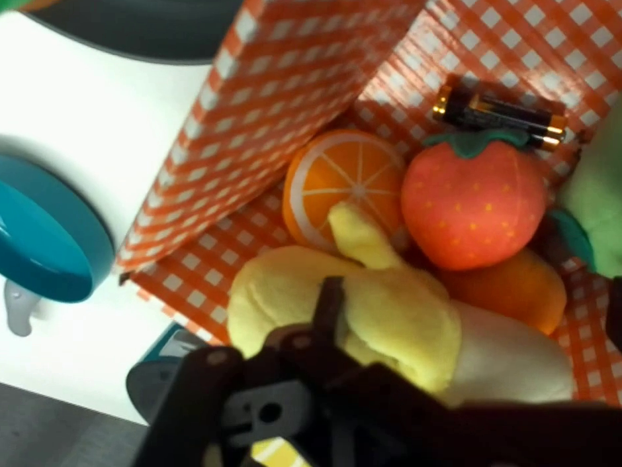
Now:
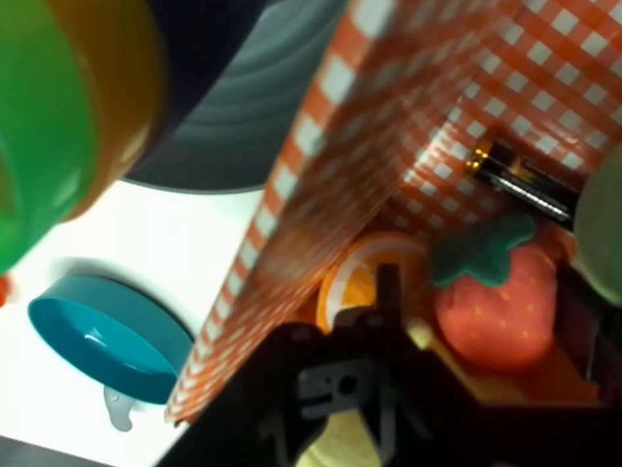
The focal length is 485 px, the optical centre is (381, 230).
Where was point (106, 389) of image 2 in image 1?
[7, 283]
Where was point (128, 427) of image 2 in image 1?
[27, 331]
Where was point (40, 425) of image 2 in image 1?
out of view
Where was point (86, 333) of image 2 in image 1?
out of view
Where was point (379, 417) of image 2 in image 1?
on the gripper
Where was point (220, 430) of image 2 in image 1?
on the gripper
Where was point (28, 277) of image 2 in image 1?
out of view
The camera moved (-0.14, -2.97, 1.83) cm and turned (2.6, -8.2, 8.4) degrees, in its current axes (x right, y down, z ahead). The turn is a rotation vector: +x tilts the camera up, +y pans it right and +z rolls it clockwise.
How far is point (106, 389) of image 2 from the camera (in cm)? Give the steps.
Same point in image 1: (7, 283)
Lens distortion: small
Without the rotation = (7, 283) rotated by (-2.6, 8.2, -8.4) degrees = (117, 345)
Disparity in y = 345 - 389 = -44 px
Pixels from centre = 345 - 230 = 115 px
Depth = (focal length × move down - pixels from centre × move ahead) / disparity = (485 × (-2.97) - 115 × 1.83) / (-44) = (-1440.45 - 210.45) / (-44) = -1650.9 / (-44) = 37.5 cm
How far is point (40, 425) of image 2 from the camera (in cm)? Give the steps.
Same point in image 1: out of view, so can't triangulate
Depth ≈ 55.8 cm
